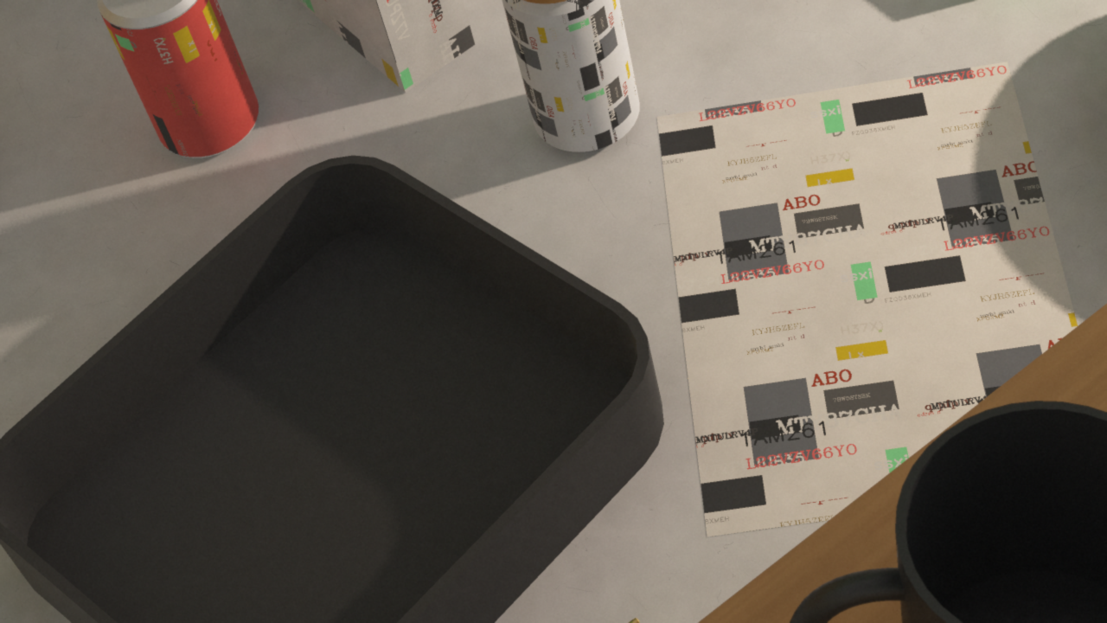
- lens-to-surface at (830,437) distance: 110.4 cm
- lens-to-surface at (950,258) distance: 116.2 cm
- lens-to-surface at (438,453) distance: 113.7 cm
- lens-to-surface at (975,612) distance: 71.0 cm
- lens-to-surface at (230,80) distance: 127.2 cm
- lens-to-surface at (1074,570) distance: 71.0 cm
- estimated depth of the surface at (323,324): 120.5 cm
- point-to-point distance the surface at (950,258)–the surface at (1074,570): 47.0 cm
